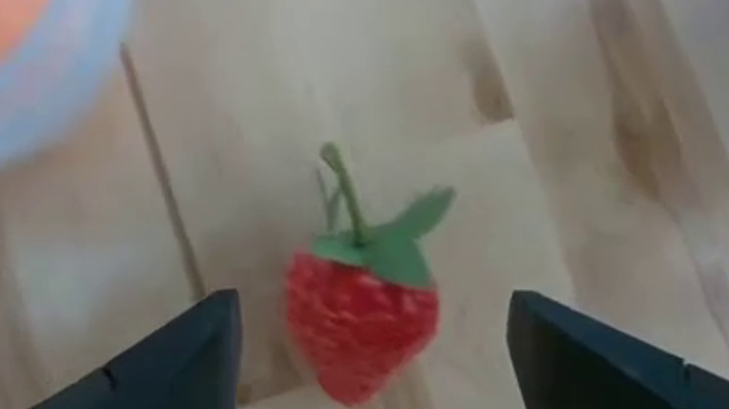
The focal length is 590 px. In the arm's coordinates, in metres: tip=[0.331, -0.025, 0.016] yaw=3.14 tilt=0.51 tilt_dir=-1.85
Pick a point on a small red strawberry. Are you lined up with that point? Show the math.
Small red strawberry: at (362, 321)
Where the gripper would land: (392, 318)
Error right in the picture ~ -0.006 m
Error up in the picture ~ 0.000 m
Picture right, in the arm's axes = (cos(yaw), sin(yaw)) = (cos(3.14), sin(3.14)) = (-1.000, 0.002)
Picture up, in the arm's axes = (-sin(yaw), cos(yaw)) = (-0.002, -1.000)
Move = error right * picture right + error up * picture up = -0.006 * (-1.000, 0.002) + 0.000 * (-0.002, -1.000) = (0.006, 0.000) m
Target = tip + move = (0.331, -0.025) + (0.006, 0.000) = (0.337, -0.025) m
Length of the move = sqrt(0.006**2 + 0.000**2) = 0.006 m
Lined up (within 0.02 m)? 0.006 < 0.02, so yes
